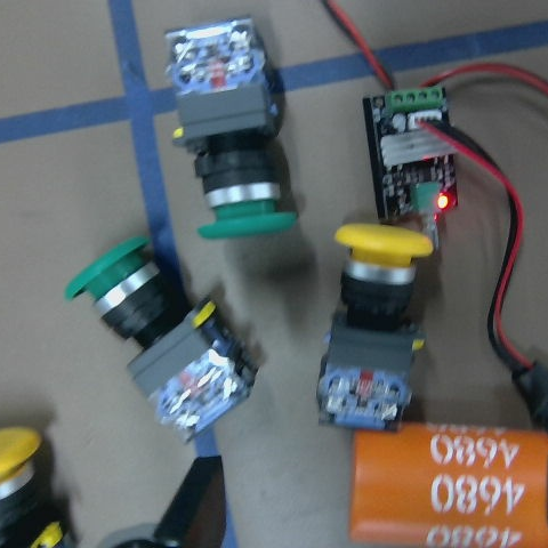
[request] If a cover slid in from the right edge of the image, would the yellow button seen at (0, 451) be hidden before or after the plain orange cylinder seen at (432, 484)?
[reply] after
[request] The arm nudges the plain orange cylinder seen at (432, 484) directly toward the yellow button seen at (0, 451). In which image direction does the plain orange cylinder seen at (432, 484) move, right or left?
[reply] left
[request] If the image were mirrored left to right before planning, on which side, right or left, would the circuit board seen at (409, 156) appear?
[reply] left
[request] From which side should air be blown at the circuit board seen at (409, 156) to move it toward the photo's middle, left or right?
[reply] right
